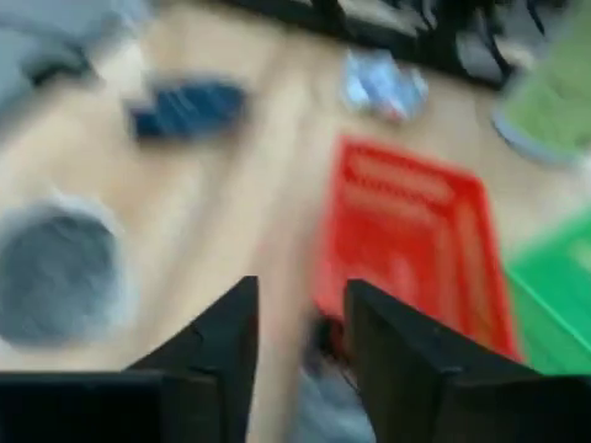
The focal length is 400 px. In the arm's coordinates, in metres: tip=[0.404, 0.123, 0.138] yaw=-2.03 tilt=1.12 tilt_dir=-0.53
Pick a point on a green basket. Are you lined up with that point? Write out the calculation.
Green basket: at (580, 277)
Going straight down, the gripper lands at: (237, 438)
Error right in the picture ≈ 0.284 m
Error up in the picture ≈ 0.136 m
Picture right, in the arm's axes = (cos(yaw), sin(yaw)) = (cos(-2.03), sin(-2.03)) = (-0.443, -0.896)
Picture up, in the arm's axes = (-sin(yaw), cos(yaw)) = (0.896, -0.443)
Move = error right · picture right + error up · picture up = 0.284 · (-0.443, -0.896) + 0.136 · (0.896, -0.443) = (-0.004, -0.315) m
Goal = tip + move = (0.404, 0.123) + (-0.004, -0.315) = (0.400, -0.192) m
Length of the move = √((-0.004)² + (-0.315)²) = 0.315 m
Lined up (within 0.02 m)? 0.315 ≥ 0.02, so no
